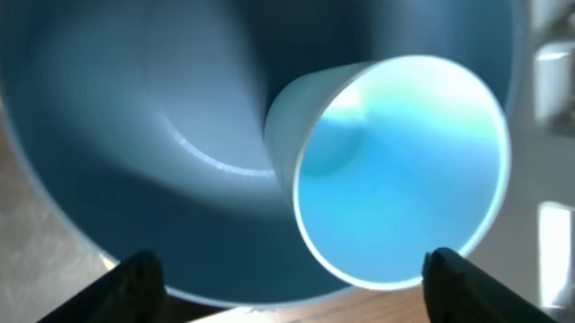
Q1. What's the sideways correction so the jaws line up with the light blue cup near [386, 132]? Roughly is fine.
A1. About 4 cm right.

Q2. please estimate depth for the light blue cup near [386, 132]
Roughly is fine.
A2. 19 cm from the camera.

